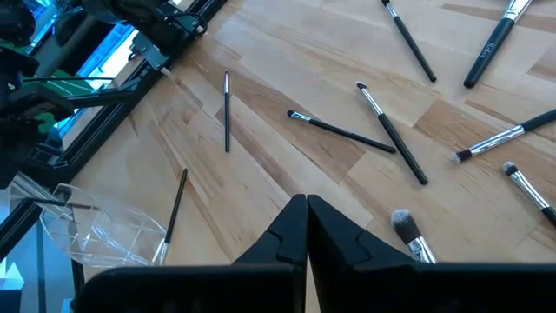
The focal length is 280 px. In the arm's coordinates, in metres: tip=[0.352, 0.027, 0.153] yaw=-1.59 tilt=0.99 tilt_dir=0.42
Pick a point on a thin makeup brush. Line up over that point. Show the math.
Thin makeup brush: pixel (512, 172)
Going straight down, the gripper lands at: (403, 258)
Offset right in the picture: about 0.091 m
Offset up in the picture: about 0.055 m
Picture right, in the arm's axes = (cos(yaw), sin(yaw)) = (cos(-1.59), sin(-1.59)) = (-0.019, -1.000)
Picture up, in the arm's axes = (-sin(yaw), cos(yaw)) = (1.000, -0.019)
Move = offset right * picture right + offset up * picture up = 0.091 * (-0.019, -1.000) + 0.055 * (1.000, -0.019) = (0.053, -0.092) m
Target = tip + move = (0.352, 0.027) + (0.053, -0.092) = (0.405, -0.065) m
Length of the move = sqrt(0.053^2 + (-0.092)^2) = 0.106 m
Lined up already (within 0.02 m)? 0.106 >= 0.02, so no
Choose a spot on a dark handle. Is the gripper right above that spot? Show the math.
Dark handle: pixel (505, 26)
Going straight down, the gripper lands at: (403, 258)
Offset right in the picture: about 0.127 m
Offset up in the picture: about 0.190 m
Picture right, in the arm's axes = (cos(yaw), sin(yaw)) = (cos(-1.59), sin(-1.59)) = (-0.019, -1.000)
Picture up, in the arm's axes = (-sin(yaw), cos(yaw)) = (1.000, -0.019)
Move = offset right * picture right + offset up * picture up = 0.127 * (-0.019, -1.000) + 0.190 * (1.000, -0.019) = (0.188, -0.131) m
Target = tip + move = (0.352, 0.027) + (0.188, -0.131) = (0.540, -0.104) m
Length of the move = sqrt(0.188^2 + (-0.131)^2) = 0.229 m
Lined up (within 0.02 m)? 0.229 >= 0.02, so no
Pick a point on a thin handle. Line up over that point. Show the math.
Thin handle: pixel (402, 29)
Going straight down, the gripper lands at: (403, 258)
Offset right in the picture: about 0.047 m
Offset up in the picture: about 0.242 m
Picture right, in the arm's axes = (cos(yaw), sin(yaw)) = (cos(-1.59), sin(-1.59)) = (-0.019, -1.000)
Picture up, in the arm's axes = (-sin(yaw), cos(yaw)) = (1.000, -0.019)
Move = offset right * picture right + offset up * picture up = 0.047 * (-0.019, -1.000) + 0.242 * (1.000, -0.019) = (0.241, -0.052) m
Target = tip + move = (0.352, 0.027) + (0.241, -0.052) = (0.593, -0.025) m
Length of the move = sqrt(0.241^2 + (-0.052)^2) = 0.247 m
Lined up already (within 0.02 m)? 0.247 >= 0.02, so no
